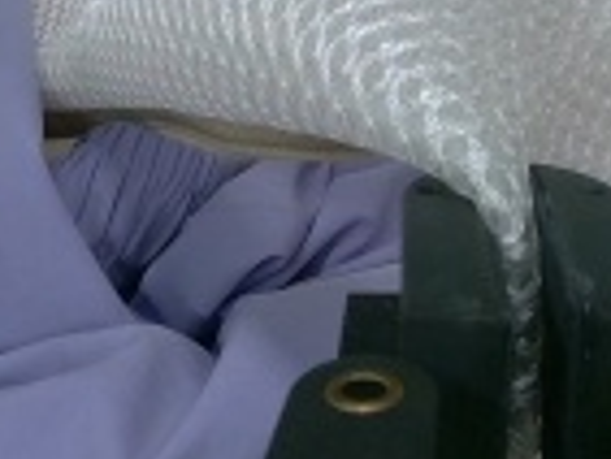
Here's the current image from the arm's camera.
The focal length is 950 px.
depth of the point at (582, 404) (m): 0.077
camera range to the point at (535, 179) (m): 0.112
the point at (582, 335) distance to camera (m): 0.077
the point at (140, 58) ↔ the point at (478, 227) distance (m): 0.085
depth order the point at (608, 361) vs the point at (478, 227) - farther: point at (478, 227)
